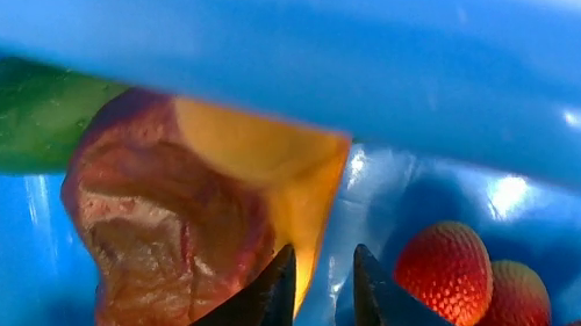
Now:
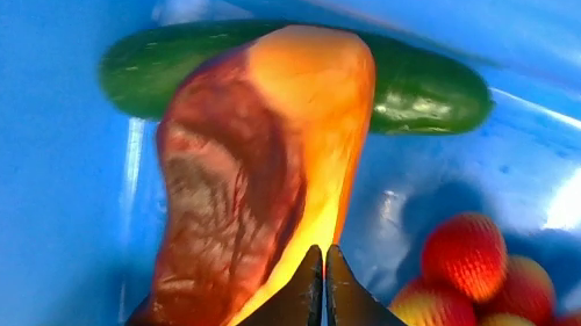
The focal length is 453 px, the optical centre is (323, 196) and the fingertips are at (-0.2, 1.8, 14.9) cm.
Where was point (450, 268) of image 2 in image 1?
[425, 295]
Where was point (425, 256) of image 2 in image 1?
[397, 278]
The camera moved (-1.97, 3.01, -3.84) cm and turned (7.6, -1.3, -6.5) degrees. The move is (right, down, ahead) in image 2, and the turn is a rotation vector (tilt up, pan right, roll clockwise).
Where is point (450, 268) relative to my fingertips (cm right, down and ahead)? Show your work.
Same point in image 1: (425, 295)
Lens distortion: small
With the camera's turn undone = (425, 295) rotated by (-7.6, 1.3, 6.5) degrees = (424, 373)
Parallax in y = 373 − 268 = 105 px
Pixels from centre = 373 − 196 = 177 px
Depth = (focal length × move down − pixels from centre × move ahead) / parallax = (453 × 3.01 − 177 × (-3.84)) / 105 = (1363.53 − (-679.68)) / 105 = 2043.21 / 105 = 19.5 cm
Right of the camera = (x − centre x) × depth / focal length = (450 − 323) × 19.5 / 453 = 5.5 cm
Down from the camera = (y − centre y) × depth / focal length = (268 − 196) × 19.5 / 453 = 3.1 cm
Offset = (right, down, depth) − fingertips = (5.5, 3.1, 19.5) − (-0.2, 1.8, 14.9) = (5.7, 1.3, 4.6) cm
Between the fingers? no
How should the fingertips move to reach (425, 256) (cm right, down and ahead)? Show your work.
Same point in image 1: (397, 278)
Lens distortion: small
With the camera's turn undone = (397, 278) rotated by (-7.6, 1.3, 6.5) degrees = (397, 351)
Parallax in y = 351 − 256 = 95 px
Pixels from centre = 351 − 196 = 155 px
Depth = (focal length × move down − pixels from centre × move ahead) / parallax = (453 × 3.01 − 155 × (-3.84)) / 95 = (1363.53 − (-595.2)) / 95 = 1958.73 / 95 = 20.6 cm
Right of the camera = (x − centre x) × depth / focal length = (425 − 323) × 20.6 / 453 = 4.6 cm
Down from the camera = (y − centre y) × depth / focal length = (256 − 196) × 20.6 / 453 = 2.7 cm
Offset = (right, down, depth) − fingertips = (4.6, 2.7, 20.6) − (-0.2, 1.8, 14.9) = (4.8, 0.9, 5.7) cm
Between the fingers? no
